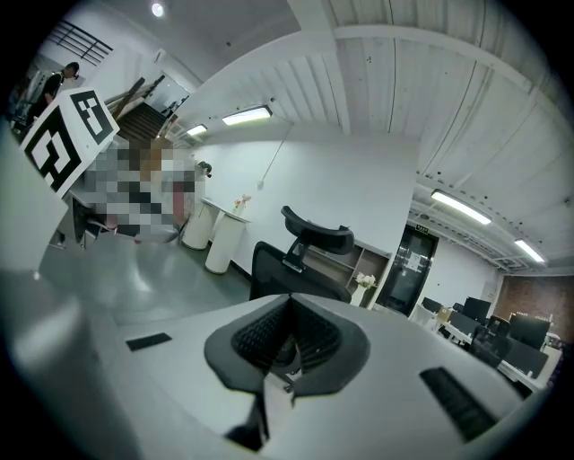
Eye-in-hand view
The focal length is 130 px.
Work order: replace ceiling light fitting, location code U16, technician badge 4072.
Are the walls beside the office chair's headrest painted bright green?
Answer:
No, the wall there is white.
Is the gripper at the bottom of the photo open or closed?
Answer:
Nearly closed, tips together
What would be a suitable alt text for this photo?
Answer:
A fisheye view of a white-walled office, with a black gripper over a white desk and an office chair behind it.
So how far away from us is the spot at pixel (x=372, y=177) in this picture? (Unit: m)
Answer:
1.36 m
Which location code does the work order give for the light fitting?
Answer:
The work order gives the location code U16.
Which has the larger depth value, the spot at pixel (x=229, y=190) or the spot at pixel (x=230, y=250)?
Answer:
the spot at pixel (x=229, y=190)
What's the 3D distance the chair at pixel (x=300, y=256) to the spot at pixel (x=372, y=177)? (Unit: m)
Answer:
1.43 m
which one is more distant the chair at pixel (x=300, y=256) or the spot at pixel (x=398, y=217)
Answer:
the spot at pixel (x=398, y=217)
